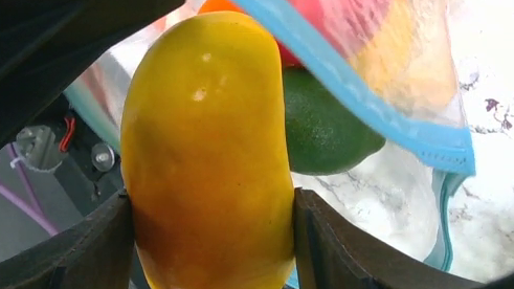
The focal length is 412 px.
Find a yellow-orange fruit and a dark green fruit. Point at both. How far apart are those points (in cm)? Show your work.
Yellow-orange fruit: pixel (205, 153), depth ≈ 11.3 cm
Dark green fruit: pixel (325, 125), depth ≈ 21.6 cm
Offset in the image plane ≈ 5.6 cm
Depth offset = 21.6 − 11.3 = 10.3 cm
Distance = √(offset in the image plane² + depth offset²) = √(5.6² + 10.3²) = 11.7 cm
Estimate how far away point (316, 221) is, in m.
0.107
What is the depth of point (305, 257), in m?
0.120
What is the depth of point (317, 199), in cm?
12.7
